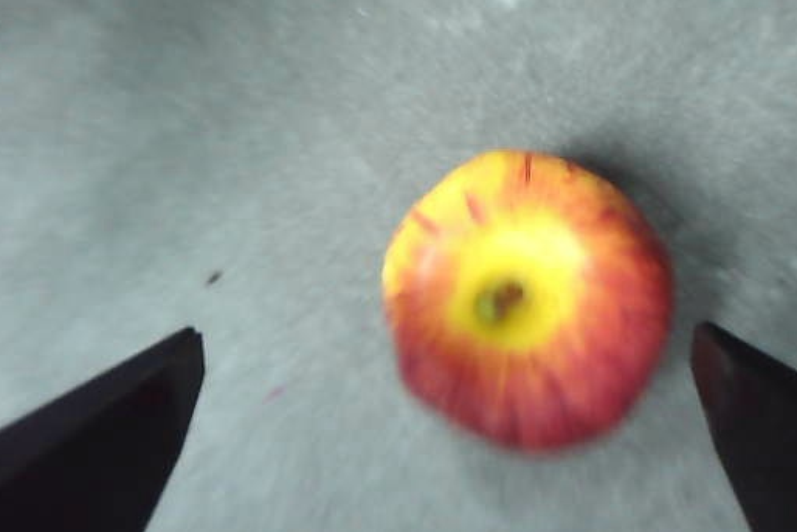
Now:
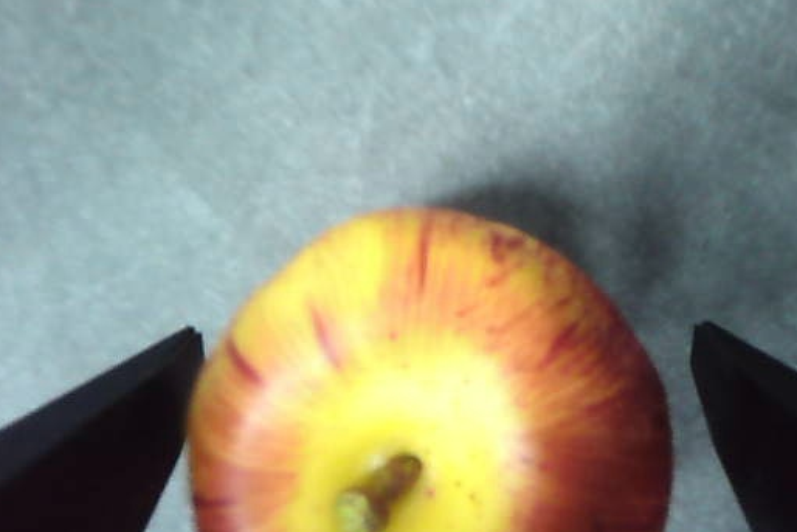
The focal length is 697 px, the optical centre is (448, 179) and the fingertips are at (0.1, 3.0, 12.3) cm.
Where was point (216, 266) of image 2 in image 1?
[373, 208]
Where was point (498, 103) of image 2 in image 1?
[571, 101]
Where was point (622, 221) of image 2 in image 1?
[657, 183]
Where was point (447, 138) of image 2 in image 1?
[534, 125]
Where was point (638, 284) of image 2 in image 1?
[667, 227]
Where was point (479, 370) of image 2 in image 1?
[559, 226]
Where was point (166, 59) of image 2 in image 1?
[345, 69]
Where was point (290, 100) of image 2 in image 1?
[427, 97]
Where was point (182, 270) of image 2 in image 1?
[351, 210]
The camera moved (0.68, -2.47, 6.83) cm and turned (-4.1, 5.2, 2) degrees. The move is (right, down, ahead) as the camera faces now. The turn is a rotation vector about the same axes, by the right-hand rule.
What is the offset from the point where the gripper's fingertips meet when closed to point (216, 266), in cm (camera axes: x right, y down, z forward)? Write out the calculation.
Match in image 1: (373, 208)
Lens distortion: small
Corrected for the turn = (373, 208) rotated by (4.1, -5.2, -2) degrees = (308, 162)
Parallax in y = 162 − 266 = -104 px
Pixels from centre = 162 − 179 = -17 px
Depth = (focal length × move down − pixels from centre × move ahead) / parallax = (697 × (-2.47) − (-17) × 6.83) / (-104) = (-1721.59 − (-116.11)) / (-104) = -1605.48 / (-104) = 15.4 cm
Right of the camera = (x − centre x) × depth / focal length = (216 − 448) × 15.4 / 697 = -5.1 cm
Down from the camera = (y − centre y) × depth / focal length = (266 − 179) × 15.4 / 697 = 1.9 cm
Offset = (right, down, depth) − fingertips = (-5.1, 1.9, 15.4) − (0.1, 3.0, 12.3) = (-5.2, -1.1, 3.1) cm
Is that point where the fingertips would close? no
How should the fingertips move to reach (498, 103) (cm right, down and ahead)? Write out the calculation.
Match in image 1: (571, 101)
Lens distortion: small
Corrected for the turn = (571, 101) rotated by (4.1, -5.2, -2) degrees = (504, 48)
Parallax in y = 48 − 103 = -55 px
Pixels from centre = 48 − 179 = -131 px
Depth = (focal length × move down − pixels from centre × move ahead) / parallax = (697 × (-2.47) − (-131) × 6.83) / (-55) = (-1721.59 − (-894.73)) / (-55) = -826.86 / (-55) = 15.0 cm
Right of the camera = (x − centre x) × depth / focal length = (498 − 448) × 15.0 / 697 = 1.1 cm
Down from the camera = (y − centre y) × depth / focal length = (103 − 179) × 15.0 / 697 = -1.6 cm
Offset = (right, down, depth) − fingertips = (1.1, -1.6, 15.0) − (0.1, 3.0, 12.3) = (1.0, -4.6, 2.7) cm
Is that point where the fingertips would close? no
